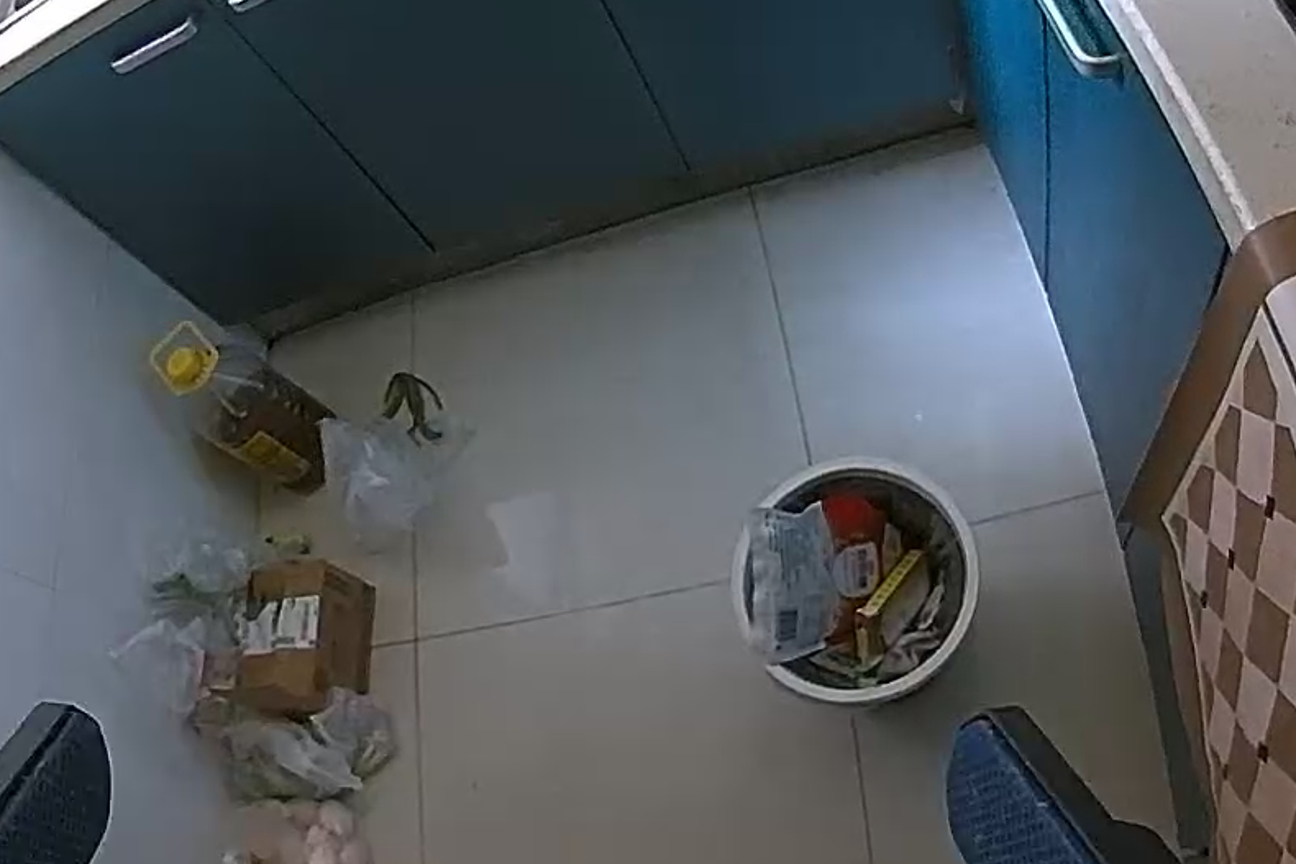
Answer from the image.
If this photo were rotated 180 degrees, would the round trash bin seen at [903, 491] end up right of centre? Return JSON.
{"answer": "no"}
In a list sorted by decreasing x-coordinate, would an object exactly at the image centre come after or before the checkered cloth seen at [1285, 699]? Return JSON.
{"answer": "after"}
